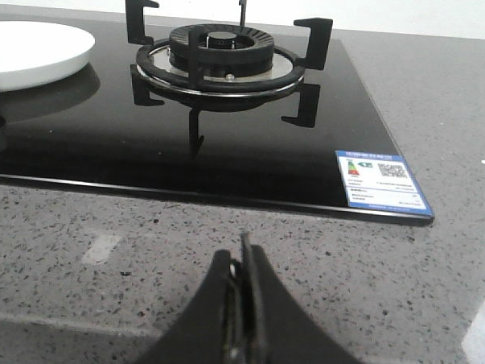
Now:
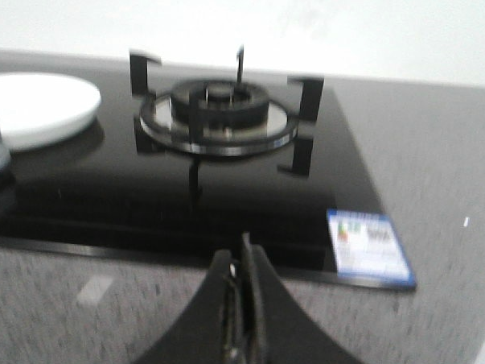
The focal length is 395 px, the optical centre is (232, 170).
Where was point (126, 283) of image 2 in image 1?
[123, 215]
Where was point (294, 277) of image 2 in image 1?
[302, 211]
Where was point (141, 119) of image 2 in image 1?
[138, 65]
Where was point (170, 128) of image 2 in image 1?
[169, 74]
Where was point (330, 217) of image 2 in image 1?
[340, 156]
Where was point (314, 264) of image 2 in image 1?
[323, 199]
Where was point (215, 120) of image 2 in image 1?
[217, 65]
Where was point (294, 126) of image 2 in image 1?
[300, 72]
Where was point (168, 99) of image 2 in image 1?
[167, 48]
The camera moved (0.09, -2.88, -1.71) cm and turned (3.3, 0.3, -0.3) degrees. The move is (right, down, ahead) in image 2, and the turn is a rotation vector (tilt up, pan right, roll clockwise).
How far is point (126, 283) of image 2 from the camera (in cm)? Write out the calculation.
Same point in image 1: (123, 215)
Lens distortion: small
Without the rotation = (123, 215) rotated by (-3.3, -0.3, 0.3) degrees = (120, 238)
Disparity in y = 238 - 283 = -45 px
Pixels from centre = 238 - 170 = 68 px
Depth = (focal length · move down - pixels from centre · move ahead) / disparity = (395 · (-2.88) - 68 · (-1.71)) / (-45) = (-1137.6 - (-116.28)) / (-45) = -1021.32 / (-45) = 22.7 cm
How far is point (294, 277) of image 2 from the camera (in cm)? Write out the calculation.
Same point in image 1: (302, 211)
Lens distortion: small
Without the rotation = (302, 211) rotated by (-3.3, -0.3, 0.3) degrees = (300, 234)
Disparity in y = 234 - 277 = -43 px
Pixels from centre = 234 - 170 = 64 px
Depth = (focal length · move down - pixels from centre · move ahead) / disparity = (395 · (-2.88) - 64 · (-1.71)) / (-43) = (-1137.6 - (-109.44)) / (-43) = -1028.16 / (-43) = 23.9 cm
